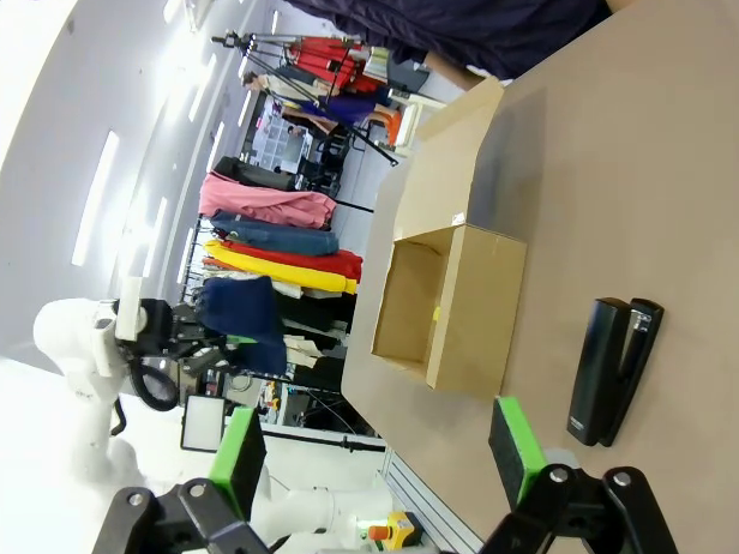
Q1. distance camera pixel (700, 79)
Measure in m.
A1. 0.255 meters

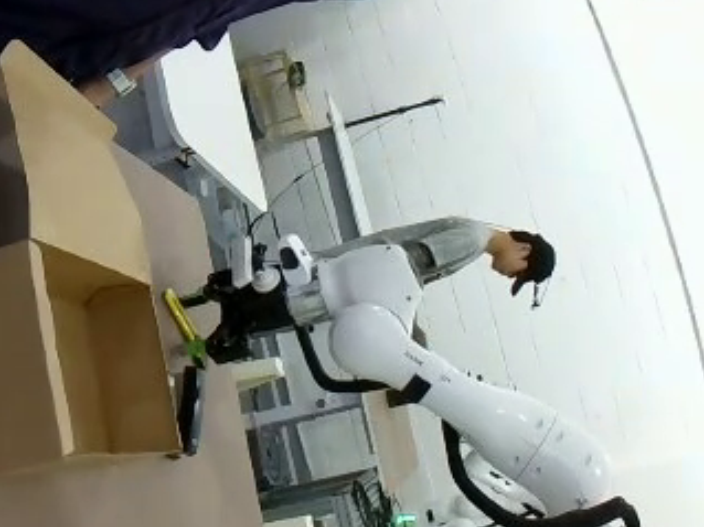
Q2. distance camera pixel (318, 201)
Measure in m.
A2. 4.391 meters

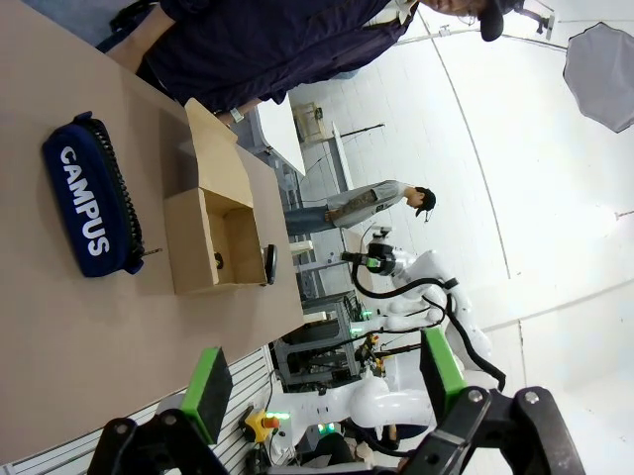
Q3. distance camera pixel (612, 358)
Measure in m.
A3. 3.164 meters

